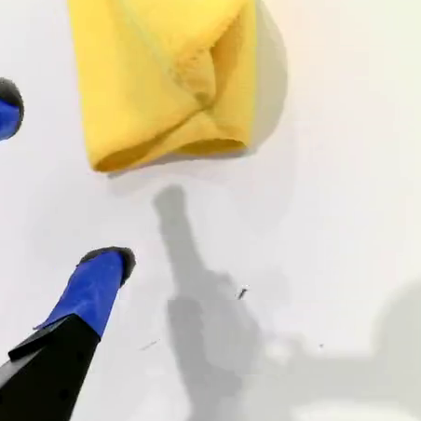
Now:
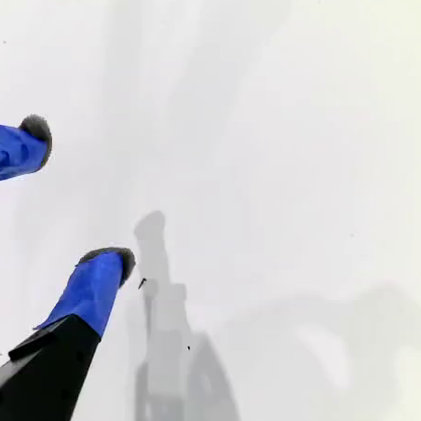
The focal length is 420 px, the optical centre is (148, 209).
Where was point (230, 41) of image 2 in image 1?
[285, 60]
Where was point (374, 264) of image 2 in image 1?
out of view
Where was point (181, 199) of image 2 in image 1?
[264, 216]
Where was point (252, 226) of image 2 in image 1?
[354, 234]
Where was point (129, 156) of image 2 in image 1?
[187, 179]
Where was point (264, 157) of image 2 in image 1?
[352, 170]
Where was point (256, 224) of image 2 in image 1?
[358, 231]
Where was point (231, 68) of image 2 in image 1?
[292, 87]
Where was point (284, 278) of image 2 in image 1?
[400, 277]
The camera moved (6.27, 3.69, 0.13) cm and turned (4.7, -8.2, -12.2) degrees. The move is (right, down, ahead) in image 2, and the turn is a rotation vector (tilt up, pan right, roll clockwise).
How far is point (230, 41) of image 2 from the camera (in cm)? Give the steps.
Same point in image 1: (285, 60)
Lens distortion: small
With the camera's turn undone = (285, 60) rotated by (-4.7, 8.2, 12.2) degrees = (377, 129)
Shift in x = 377 - 230 = 147 px
Pixels from centre = 377 - 148 = 229 px
Depth = (focal length · move right - pixels from centre · move ahead) / shift = (420 · 6.27 - 229 · 0.13) / 147 = (2633.4 - 29.77) / 147 = 2603.63 / 147 = 17.7 cm
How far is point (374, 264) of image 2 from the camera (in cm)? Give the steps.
Same point in image 1: out of view, so can't triangulate
Depth by eye ≈ 12.2 cm
